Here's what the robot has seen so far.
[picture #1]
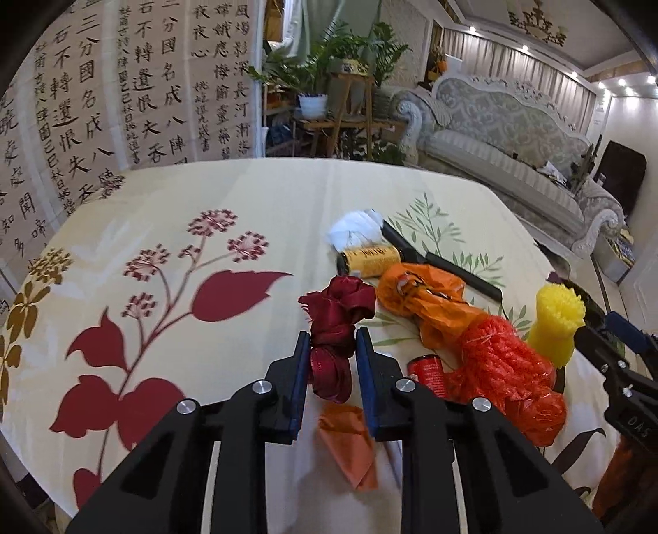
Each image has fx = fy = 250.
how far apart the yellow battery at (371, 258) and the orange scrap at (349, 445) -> 136 millimetres
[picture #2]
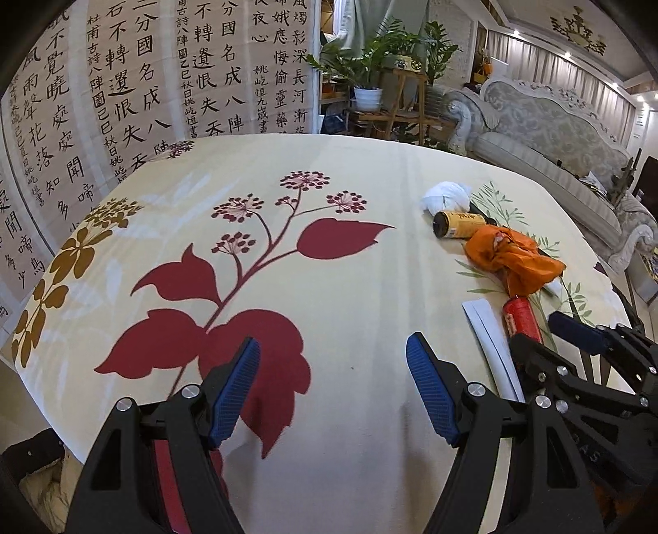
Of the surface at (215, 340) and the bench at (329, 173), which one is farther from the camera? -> The bench at (329, 173)
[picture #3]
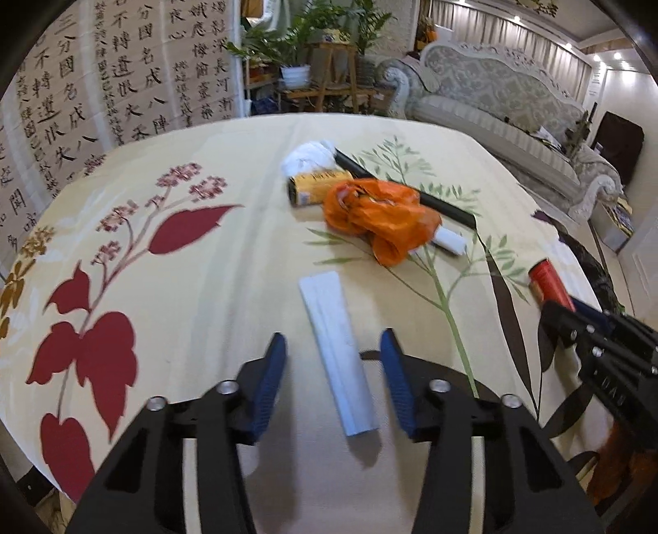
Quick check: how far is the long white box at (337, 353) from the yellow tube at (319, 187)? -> 125 millimetres
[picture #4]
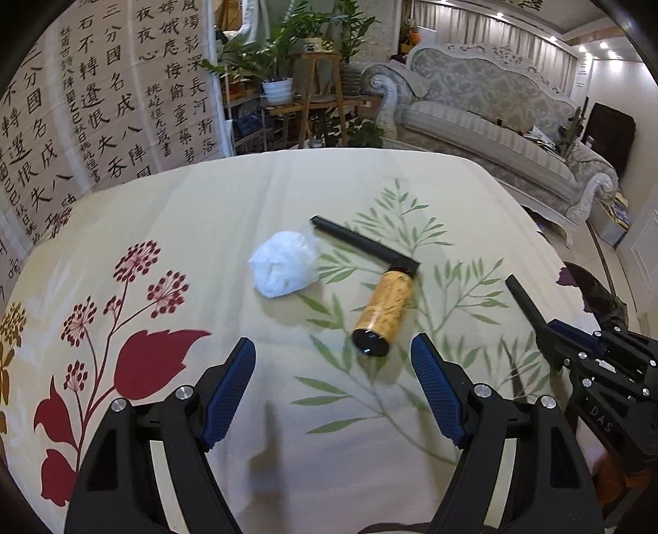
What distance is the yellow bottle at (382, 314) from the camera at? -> 135 millimetres
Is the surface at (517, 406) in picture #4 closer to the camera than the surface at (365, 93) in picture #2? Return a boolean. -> True
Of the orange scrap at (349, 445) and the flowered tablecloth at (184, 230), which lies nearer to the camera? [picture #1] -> The orange scrap
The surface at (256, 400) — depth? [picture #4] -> 122 millimetres
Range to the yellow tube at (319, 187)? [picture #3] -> 183 millimetres
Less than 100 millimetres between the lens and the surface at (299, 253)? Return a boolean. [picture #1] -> False
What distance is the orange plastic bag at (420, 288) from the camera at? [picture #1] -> 158 millimetres
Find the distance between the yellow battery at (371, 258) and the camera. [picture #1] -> 199 millimetres
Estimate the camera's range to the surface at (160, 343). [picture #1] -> 150 millimetres
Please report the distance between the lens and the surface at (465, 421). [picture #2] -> 62 millimetres
